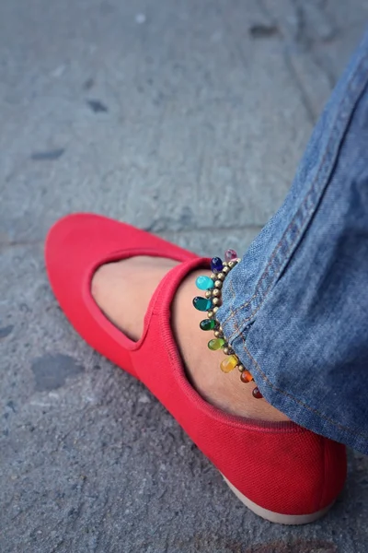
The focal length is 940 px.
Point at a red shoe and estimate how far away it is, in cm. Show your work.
Position in the image: (228, 441)
Edges: (54, 225), (319, 515)
Size in the image = sqrt((319 - 54)^2 + (515 - 225)^2) = 393 px
Real size ≈ 22.0 cm
Depth = focal length * real size / size in the image = 940 * 22.0 / 393 = 52.6 cm
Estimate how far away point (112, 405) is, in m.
0.58
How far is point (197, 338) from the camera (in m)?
0.53
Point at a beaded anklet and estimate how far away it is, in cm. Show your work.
Position in the image: (212, 311)
Edges: (212, 259), (256, 397)
Size in the image = sqrt((256 - 212)^2 + (397 - 259)^2) = 145 px
Real size ≈ 7.8 cm
Depth = focal length * real size / size in the image = 940 * 7.8 / 145 = 50.6 cm
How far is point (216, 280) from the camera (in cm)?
51.2
